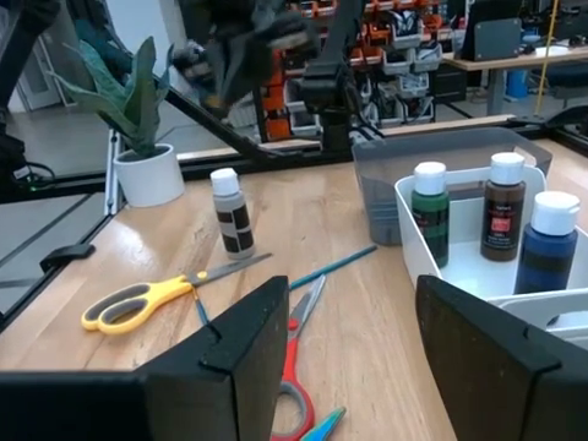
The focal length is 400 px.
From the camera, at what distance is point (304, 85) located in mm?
651

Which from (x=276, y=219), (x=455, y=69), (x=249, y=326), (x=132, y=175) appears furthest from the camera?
(x=455, y=69)

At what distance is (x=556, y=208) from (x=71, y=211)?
122.91 inches

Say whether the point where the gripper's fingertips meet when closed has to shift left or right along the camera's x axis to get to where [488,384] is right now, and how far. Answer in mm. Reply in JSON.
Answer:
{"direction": "right", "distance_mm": 20}

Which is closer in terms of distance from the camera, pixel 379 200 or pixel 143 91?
pixel 379 200

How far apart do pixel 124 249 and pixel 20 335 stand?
15.6 centimetres

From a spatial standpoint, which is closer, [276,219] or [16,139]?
[276,219]

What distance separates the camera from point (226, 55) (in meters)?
0.417

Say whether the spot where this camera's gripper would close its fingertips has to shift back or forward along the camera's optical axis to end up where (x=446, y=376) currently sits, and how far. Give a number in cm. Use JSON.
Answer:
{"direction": "back", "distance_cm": 2.4}

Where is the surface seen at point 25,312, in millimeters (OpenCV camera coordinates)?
(-276, 95, 413)

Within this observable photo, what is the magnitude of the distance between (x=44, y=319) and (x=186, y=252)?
6.12 inches

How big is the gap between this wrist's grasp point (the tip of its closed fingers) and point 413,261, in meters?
0.242

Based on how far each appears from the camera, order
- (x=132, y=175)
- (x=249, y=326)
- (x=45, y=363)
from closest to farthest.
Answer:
(x=249, y=326)
(x=45, y=363)
(x=132, y=175)

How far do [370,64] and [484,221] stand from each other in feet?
6.728

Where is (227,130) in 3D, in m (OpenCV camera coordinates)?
(-0.115, -0.156, 0.690)

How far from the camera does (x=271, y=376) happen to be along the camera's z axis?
8.1 cm

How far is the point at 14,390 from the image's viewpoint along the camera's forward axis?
3.6 centimetres

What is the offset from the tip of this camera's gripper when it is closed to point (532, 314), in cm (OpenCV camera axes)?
(11.8, 3.3, 10.4)

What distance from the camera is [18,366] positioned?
0.341 m

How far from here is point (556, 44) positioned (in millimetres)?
2354

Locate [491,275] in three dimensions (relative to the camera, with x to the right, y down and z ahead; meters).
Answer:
(0.183, 0.050, 0.358)

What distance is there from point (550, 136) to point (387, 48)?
66.31 inches

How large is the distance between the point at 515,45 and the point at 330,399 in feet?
8.204

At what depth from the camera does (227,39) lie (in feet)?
1.350

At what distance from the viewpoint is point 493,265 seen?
1.213 ft

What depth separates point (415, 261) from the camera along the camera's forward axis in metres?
0.326

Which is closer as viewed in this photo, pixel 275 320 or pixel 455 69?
pixel 275 320
